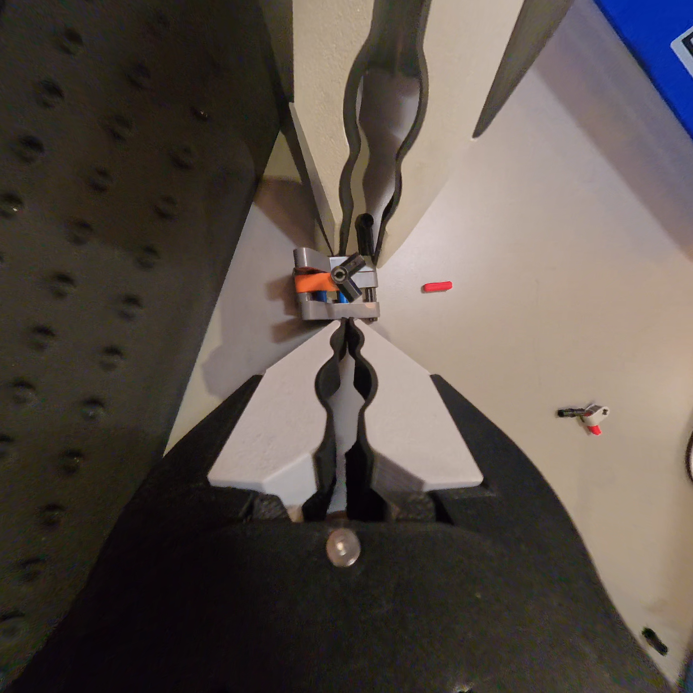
Operator: Would you say pixel (x=64, y=323) is behind pixel (x=439, y=269), depth-wise, from the camera's view? Format: JSON
Robot: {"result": false}
Operator: how far away is pixel (x=338, y=70) from the camera in this shot
Give it in meters. Format: JSON
Robot: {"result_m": 0.095}
Operator: From the camera, how far is pixel (x=464, y=319), in meters? Format: JSON
Robot: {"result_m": 0.171}
